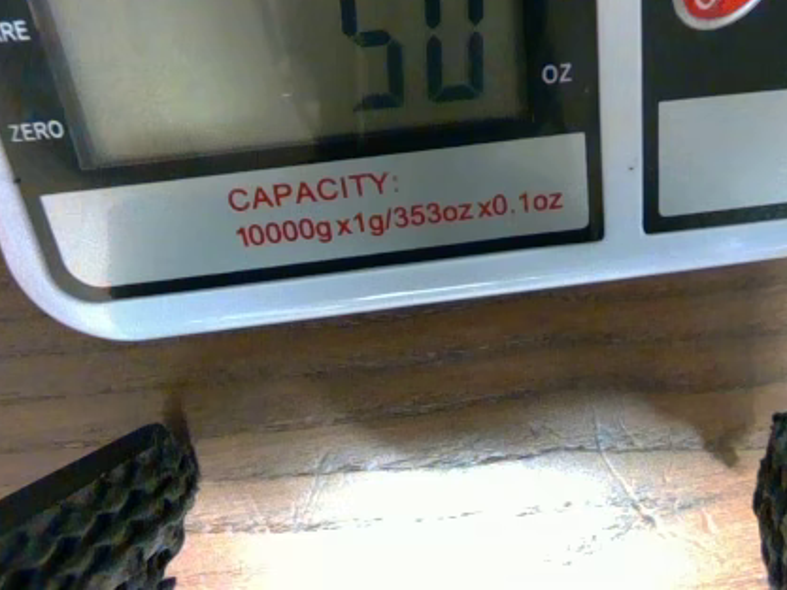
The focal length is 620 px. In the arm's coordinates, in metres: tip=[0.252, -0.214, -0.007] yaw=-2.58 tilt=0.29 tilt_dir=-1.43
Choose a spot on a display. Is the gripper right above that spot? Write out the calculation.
Display: pixel (233, 55)
Where the gripper would land: (466, 444)
Offset right in the picture ≈ -0.029 m
Offset up in the picture ≈ 0.059 m
Picture right, in the arm's axes = (cos(yaw), sin(yaw)) = (cos(-2.58), sin(-2.58)) = (-0.846, -0.533)
Picture up, in the arm's axes = (-sin(yaw), cos(yaw)) = (0.533, -0.846)
Move = offset right × picture right + offset up × picture up = -0.029 × (-0.846, -0.533) + 0.059 × (0.533, -0.846) = (0.056, -0.034) m
Target = tip + move = (0.252, -0.214) + (0.056, -0.034) = (0.308, -0.248) m
Length of the move = √(0.056² + (-0.034)²) = 0.066 m
Lined up (within 0.02 m)? 0.066 ≥ 0.02, so no
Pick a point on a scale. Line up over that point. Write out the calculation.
Scale: pixel (312, 115)
Where the gripper would land: (466, 444)
Offset right in the picture ≈ -0.021 m
Offset up in the picture ≈ 0.053 m
Picture right, in the arm's axes = (cos(yaw), sin(yaw)) = (cos(-2.58), sin(-2.58)) = (-0.846, -0.533)
Picture up, in the arm's axes = (-sin(yaw), cos(yaw)) = (0.533, -0.846)
Move = offset right × picture right + offset up × picture up = -0.021 × (-0.846, -0.533) + 0.053 × (0.533, -0.846) = (0.046, -0.034) m
Target = tip + move = (0.252, -0.214) + (0.046, -0.034) = (0.298, -0.248) m
Length of the move = √(0.046² + (-0.034)²) = 0.057 m
Already lined up (within 0.02 m)? 0.057 ≥ 0.02, so no
